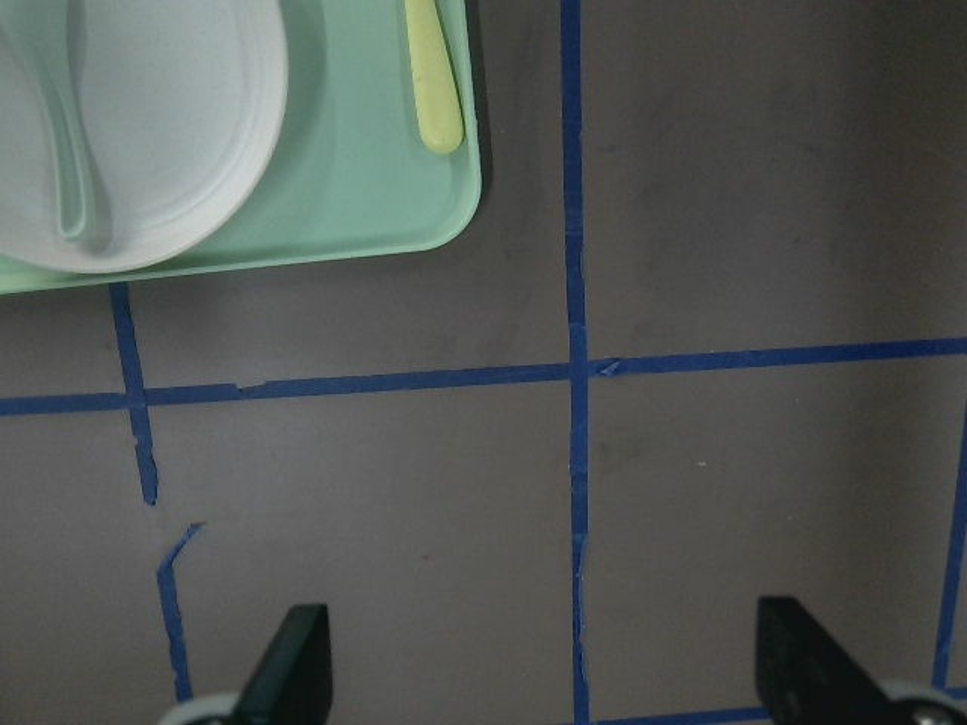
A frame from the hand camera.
> How far is the plate seen at (x=179, y=79) from where the picture was taken?
34.4 centimetres.
> Say whether the arm needs to shift left or right to align with the plate seen at (x=179, y=79).
Left.
